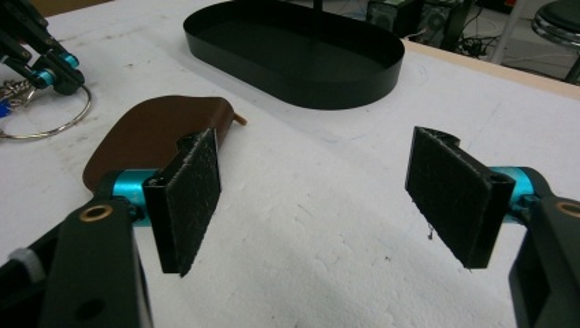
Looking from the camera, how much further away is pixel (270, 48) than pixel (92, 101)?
approximately 3.0 inches
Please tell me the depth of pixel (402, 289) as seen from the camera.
approximately 6.2 inches
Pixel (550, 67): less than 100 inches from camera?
yes
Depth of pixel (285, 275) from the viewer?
approximately 6.6 inches
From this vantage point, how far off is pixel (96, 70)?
approximately 14.3 inches
